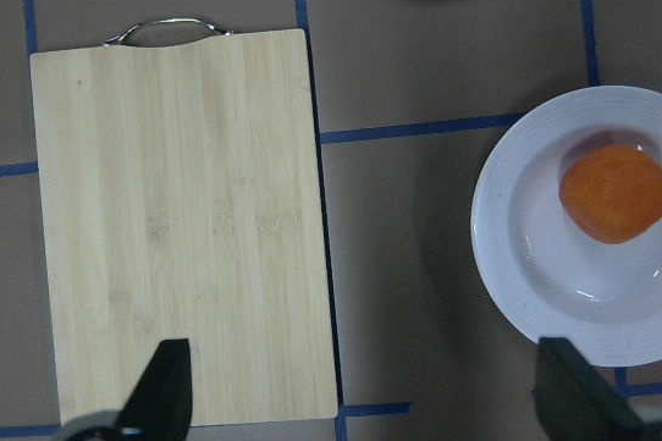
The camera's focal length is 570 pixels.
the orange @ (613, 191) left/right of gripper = right
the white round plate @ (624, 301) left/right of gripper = right
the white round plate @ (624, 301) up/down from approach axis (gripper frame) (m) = down: 0.101
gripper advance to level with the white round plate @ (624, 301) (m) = 0.297
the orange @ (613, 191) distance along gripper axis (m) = 0.253
